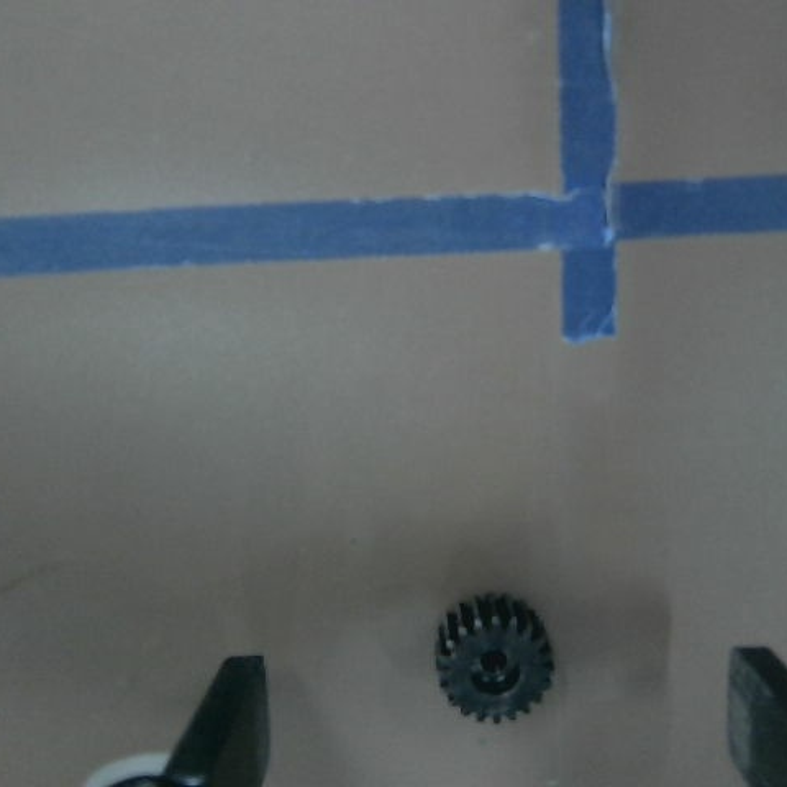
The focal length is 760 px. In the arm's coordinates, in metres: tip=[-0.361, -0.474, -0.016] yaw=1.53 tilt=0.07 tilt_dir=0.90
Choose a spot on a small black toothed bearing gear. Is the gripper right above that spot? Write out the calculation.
Small black toothed bearing gear: at (495, 664)
Going straight down, the gripper lands at: (491, 669)
Offset right in the picture ~ 0.000 m
Offset up in the picture ~ 0.008 m
Picture right, in the arm's axes = (cos(yaw), sin(yaw)) = (cos(1.53), sin(1.53)) = (0.041, 0.999)
Picture up, in the arm's axes = (-sin(yaw), cos(yaw)) = (-0.999, 0.041)
Move = offset right * picture right + offset up * picture up = 0.000 * (0.041, 0.999) + 0.008 * (-0.999, 0.041) = (-0.008, 0.000) m
Target = tip + move = (-0.361, -0.474) + (-0.008, 0.000) = (-0.369, -0.474) m
Length of the move = sqrt((-0.008)**2 + 0.000**2) = 0.008 m
Lined up (within 0.02 m)? 0.008 < 0.02, so yes
